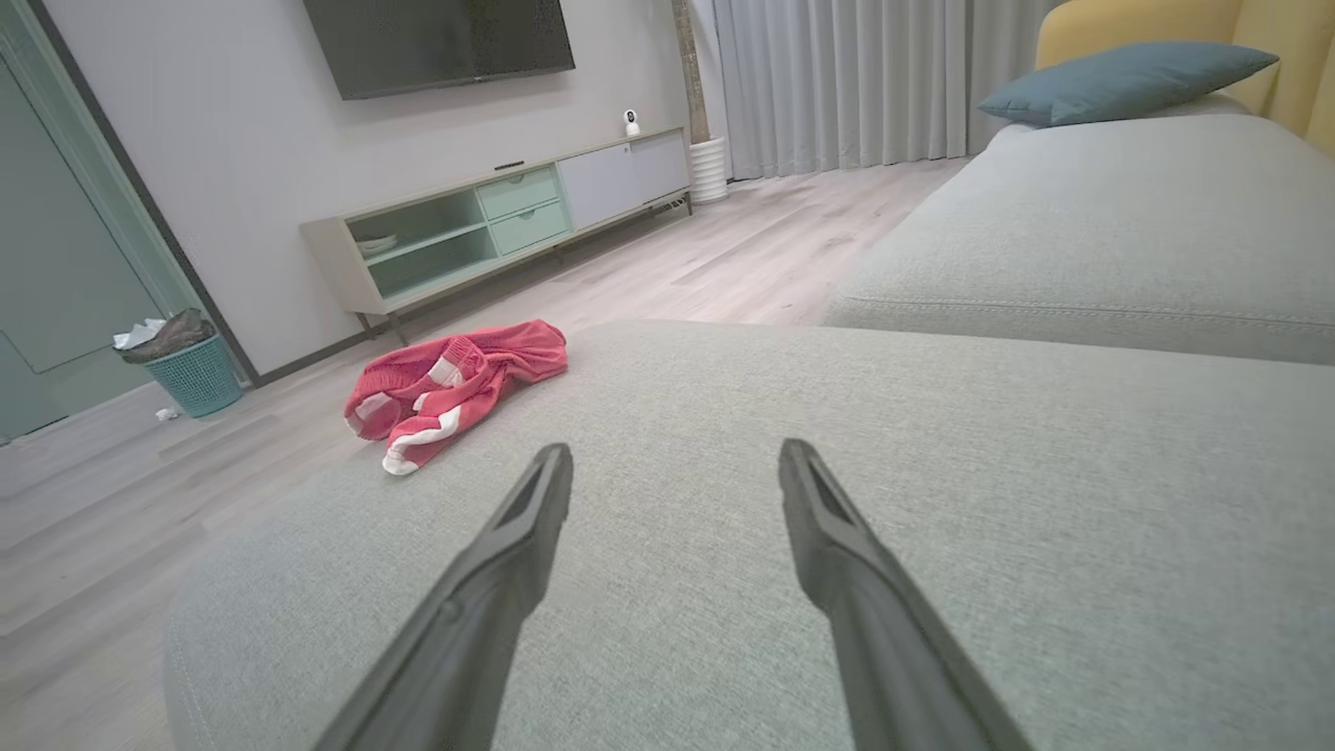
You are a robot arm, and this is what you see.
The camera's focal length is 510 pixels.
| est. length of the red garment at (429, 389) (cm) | 18.5 |
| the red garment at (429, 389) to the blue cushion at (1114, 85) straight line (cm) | 162.5 |
